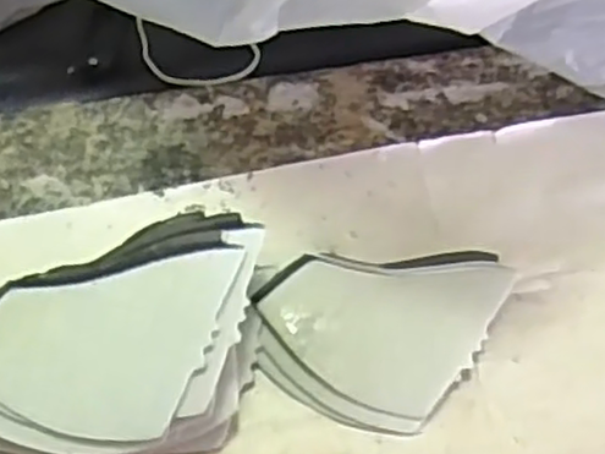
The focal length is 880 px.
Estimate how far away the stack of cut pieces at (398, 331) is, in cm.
32.7
